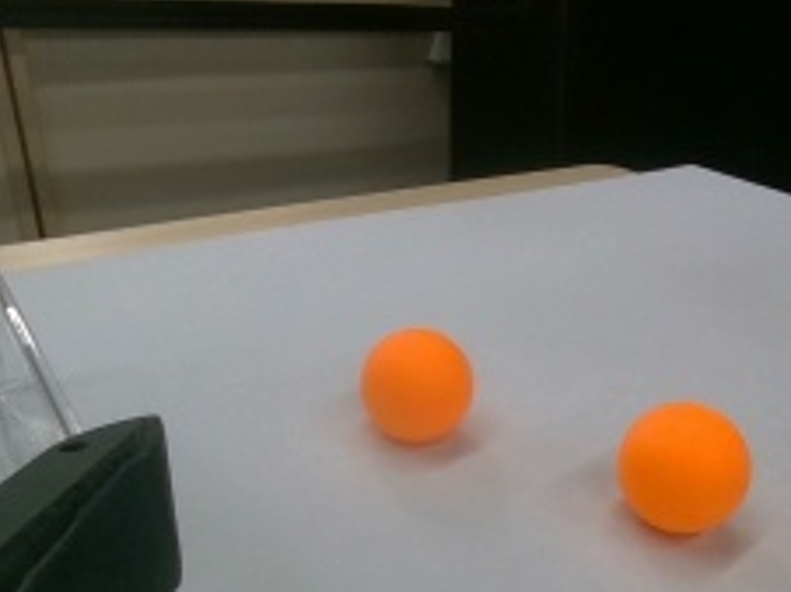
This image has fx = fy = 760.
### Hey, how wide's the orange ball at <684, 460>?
That'd be about 3.8cm.

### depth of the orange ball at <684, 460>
Close to 21.9cm.

